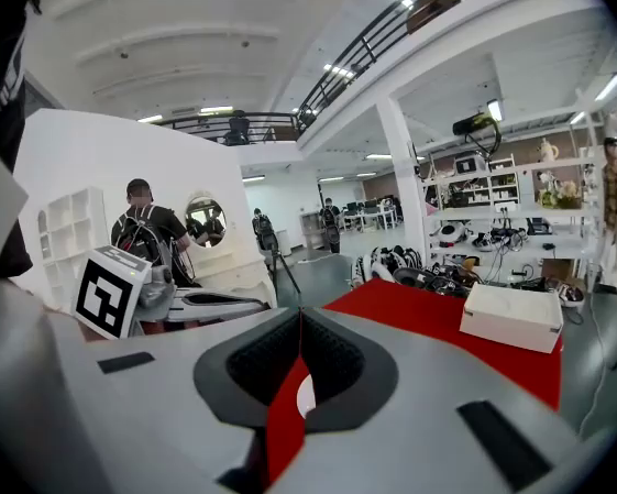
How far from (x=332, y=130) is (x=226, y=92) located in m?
4.86

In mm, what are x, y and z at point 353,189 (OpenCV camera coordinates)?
(1655, -2062, 5703)

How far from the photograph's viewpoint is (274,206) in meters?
4.60

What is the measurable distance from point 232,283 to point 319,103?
12.444 ft

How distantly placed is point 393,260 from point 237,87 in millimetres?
6800

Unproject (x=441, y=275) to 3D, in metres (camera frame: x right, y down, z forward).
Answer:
(1.439, 0.340, 1.538)

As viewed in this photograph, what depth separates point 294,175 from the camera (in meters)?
4.75

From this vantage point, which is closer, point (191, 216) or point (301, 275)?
point (191, 216)

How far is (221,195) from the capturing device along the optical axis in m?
1.68

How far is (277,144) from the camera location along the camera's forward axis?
3.29 m

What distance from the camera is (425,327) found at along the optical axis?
39.5cm

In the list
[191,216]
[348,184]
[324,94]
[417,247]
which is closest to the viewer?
[191,216]

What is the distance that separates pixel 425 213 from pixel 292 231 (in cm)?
361.5

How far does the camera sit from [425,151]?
1602 mm

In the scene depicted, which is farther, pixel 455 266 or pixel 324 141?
pixel 324 141

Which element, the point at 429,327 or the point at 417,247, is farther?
the point at 417,247

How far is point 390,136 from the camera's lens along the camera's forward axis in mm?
1725

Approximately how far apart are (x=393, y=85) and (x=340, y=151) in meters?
2.64

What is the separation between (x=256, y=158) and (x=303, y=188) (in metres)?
2.00

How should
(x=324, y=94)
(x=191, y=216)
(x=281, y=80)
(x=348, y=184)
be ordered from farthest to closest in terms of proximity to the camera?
(x=348, y=184) → (x=281, y=80) → (x=324, y=94) → (x=191, y=216)

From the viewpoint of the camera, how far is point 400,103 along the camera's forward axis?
6.566ft

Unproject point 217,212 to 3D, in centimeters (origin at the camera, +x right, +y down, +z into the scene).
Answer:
(-100.8, -36.2, 166.2)

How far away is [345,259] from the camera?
335.6 centimetres
